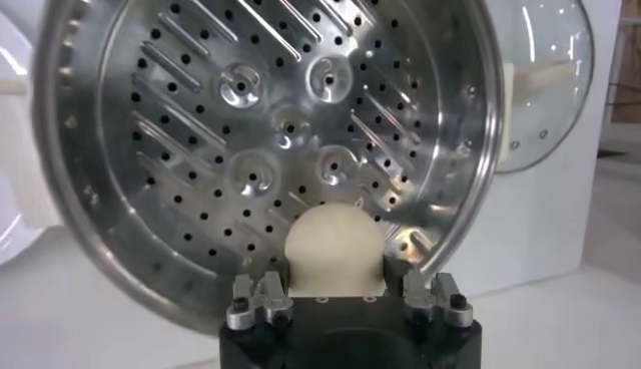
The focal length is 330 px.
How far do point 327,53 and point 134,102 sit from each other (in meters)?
0.15

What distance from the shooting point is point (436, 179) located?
12.11 inches

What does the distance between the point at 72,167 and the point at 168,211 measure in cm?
8.5

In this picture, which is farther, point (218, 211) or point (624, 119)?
point (624, 119)

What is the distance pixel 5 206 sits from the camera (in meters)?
0.35

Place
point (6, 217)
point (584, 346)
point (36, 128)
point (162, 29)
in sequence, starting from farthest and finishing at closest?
point (584, 346) → point (6, 217) → point (162, 29) → point (36, 128)

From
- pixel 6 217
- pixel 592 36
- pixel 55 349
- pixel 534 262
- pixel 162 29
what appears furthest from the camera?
pixel 534 262

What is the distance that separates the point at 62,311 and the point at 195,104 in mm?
338

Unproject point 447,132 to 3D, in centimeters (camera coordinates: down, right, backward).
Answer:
(-5.3, 11.4, -30.2)

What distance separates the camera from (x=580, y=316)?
50.5 cm

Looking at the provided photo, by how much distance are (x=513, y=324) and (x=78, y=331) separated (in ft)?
1.98

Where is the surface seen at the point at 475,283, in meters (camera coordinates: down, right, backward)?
(0.158, 0.260, -0.561)

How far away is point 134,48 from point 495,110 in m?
0.27

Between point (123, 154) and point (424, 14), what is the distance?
26.3 cm

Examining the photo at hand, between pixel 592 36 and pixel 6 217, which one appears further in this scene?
pixel 592 36

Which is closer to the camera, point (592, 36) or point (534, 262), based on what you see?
point (592, 36)

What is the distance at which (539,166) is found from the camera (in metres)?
0.54

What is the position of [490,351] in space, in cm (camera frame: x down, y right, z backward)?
(22.0, 23.0, -45.0)

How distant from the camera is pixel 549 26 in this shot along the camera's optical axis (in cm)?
48.9

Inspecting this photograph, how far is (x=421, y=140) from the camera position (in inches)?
12.24

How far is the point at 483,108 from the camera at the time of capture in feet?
0.82

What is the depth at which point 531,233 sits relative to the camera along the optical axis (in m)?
0.57

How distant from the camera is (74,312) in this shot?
40.3cm
